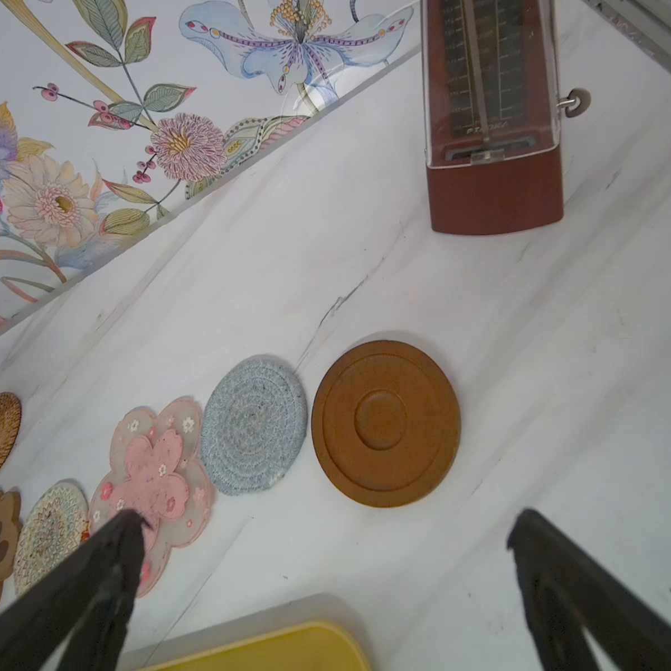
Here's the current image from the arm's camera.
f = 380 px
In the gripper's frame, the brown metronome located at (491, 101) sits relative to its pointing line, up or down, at 0.095 metres up.
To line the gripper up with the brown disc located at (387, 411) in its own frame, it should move 0.050 metres to the right and 0.091 metres down.
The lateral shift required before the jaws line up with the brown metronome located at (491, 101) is 0.102 metres to the right.
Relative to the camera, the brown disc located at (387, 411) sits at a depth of 0.271 metres.
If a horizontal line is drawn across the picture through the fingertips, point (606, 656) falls below it.
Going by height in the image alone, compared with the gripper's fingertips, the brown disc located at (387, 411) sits higher.
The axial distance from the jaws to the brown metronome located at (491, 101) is 0.186 metres.
